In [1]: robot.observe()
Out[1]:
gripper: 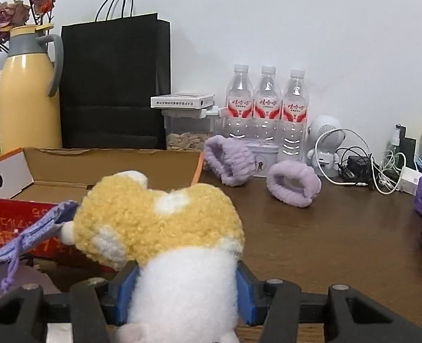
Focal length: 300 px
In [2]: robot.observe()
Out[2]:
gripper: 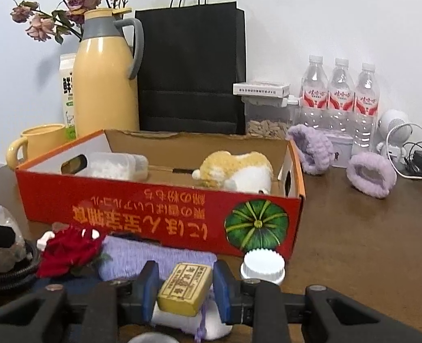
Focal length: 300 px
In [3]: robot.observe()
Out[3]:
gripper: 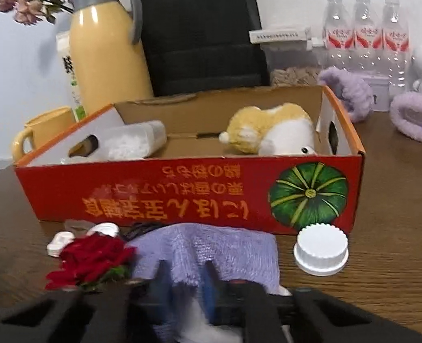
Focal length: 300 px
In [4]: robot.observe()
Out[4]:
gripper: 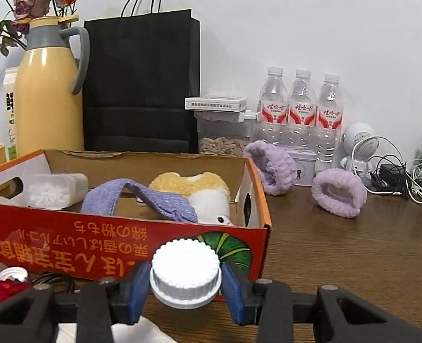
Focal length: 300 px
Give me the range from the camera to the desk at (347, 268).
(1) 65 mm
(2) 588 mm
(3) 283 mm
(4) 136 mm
(3) 283 mm

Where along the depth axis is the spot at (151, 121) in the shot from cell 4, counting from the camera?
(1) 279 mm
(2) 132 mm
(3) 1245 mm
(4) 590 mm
(4) 590 mm

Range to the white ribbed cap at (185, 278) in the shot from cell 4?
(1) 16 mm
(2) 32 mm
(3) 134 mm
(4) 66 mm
(3) 134 mm

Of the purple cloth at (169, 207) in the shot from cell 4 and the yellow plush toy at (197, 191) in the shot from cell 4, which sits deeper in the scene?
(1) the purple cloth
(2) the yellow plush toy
(2) the yellow plush toy

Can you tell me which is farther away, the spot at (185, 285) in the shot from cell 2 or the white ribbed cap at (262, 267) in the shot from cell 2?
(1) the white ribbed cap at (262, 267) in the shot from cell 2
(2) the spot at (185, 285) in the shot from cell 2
(1) the white ribbed cap at (262, 267) in the shot from cell 2

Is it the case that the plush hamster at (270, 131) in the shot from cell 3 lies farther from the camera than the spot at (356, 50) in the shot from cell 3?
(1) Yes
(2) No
(2) No

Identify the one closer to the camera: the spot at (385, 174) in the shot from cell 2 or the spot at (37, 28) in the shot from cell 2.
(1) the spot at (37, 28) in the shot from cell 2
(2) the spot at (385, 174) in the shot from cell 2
(2) the spot at (385, 174) in the shot from cell 2

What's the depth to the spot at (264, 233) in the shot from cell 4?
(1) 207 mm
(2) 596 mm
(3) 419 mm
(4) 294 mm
(1) 207 mm

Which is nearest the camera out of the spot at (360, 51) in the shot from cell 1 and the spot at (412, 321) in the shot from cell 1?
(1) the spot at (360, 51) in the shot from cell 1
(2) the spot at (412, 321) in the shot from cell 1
(2) the spot at (412, 321) in the shot from cell 1

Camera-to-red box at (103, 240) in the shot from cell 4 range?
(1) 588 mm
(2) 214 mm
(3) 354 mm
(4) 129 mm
(2) 214 mm

